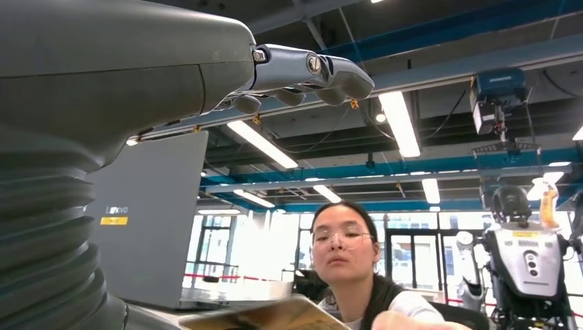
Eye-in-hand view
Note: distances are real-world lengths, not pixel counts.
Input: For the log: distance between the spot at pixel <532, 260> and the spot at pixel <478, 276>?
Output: 25 cm
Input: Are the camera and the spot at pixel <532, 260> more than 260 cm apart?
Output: No
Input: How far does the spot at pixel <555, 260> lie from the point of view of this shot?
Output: 141 cm
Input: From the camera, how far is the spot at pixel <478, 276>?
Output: 155 cm
